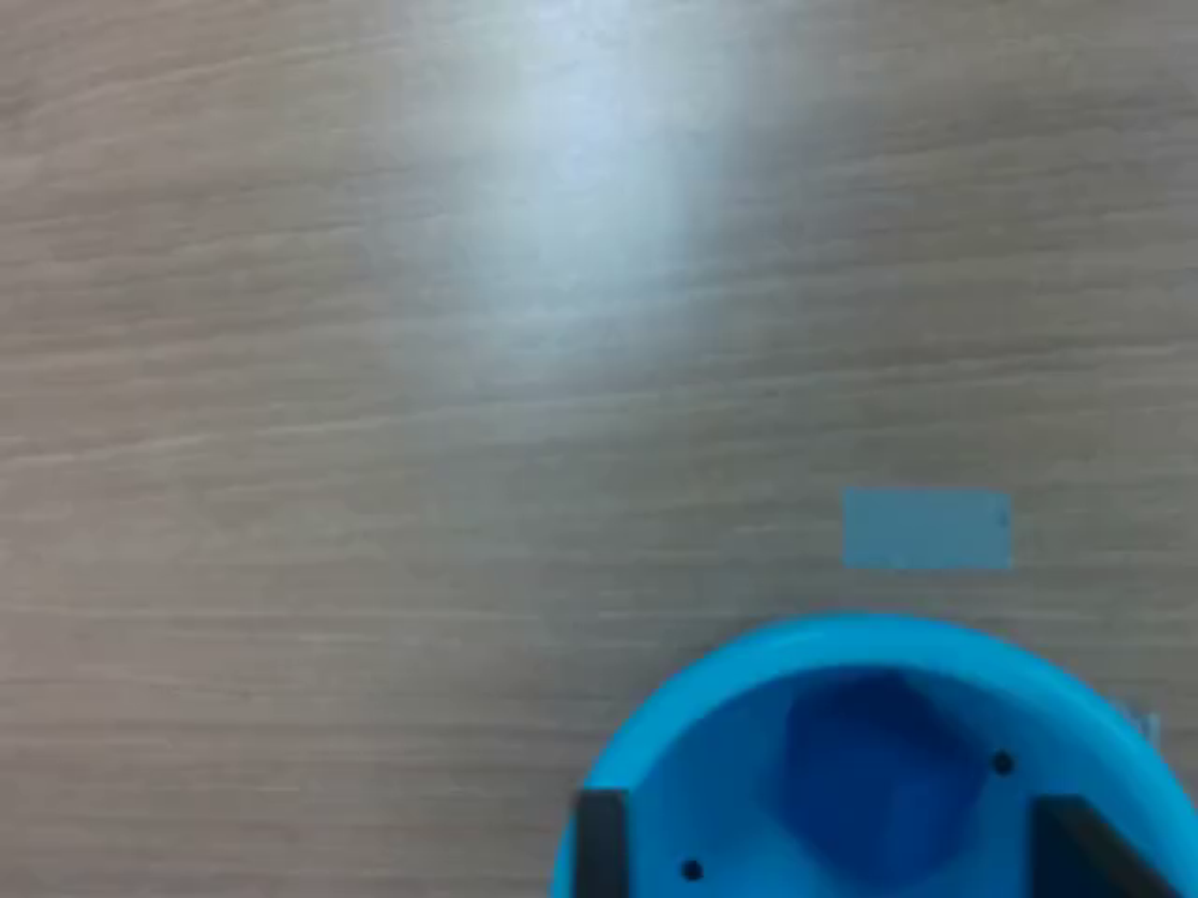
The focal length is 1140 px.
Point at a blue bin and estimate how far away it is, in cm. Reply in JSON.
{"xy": [847, 756], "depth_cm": 22.5}
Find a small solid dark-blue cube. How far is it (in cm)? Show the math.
Pixel: (884, 777)
Edges: (812, 847), (935, 708)
Size in pixels = sqrt((935 - 812)^2 + (847 - 708)^2) = 186 px
Real size ≈ 3.9 cm
Distance = focal length * real size / size in pixels = 1140 * 3.9 / 186 = 23.9 cm
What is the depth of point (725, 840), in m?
0.242
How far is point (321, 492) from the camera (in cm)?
26.0
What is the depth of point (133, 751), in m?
0.265
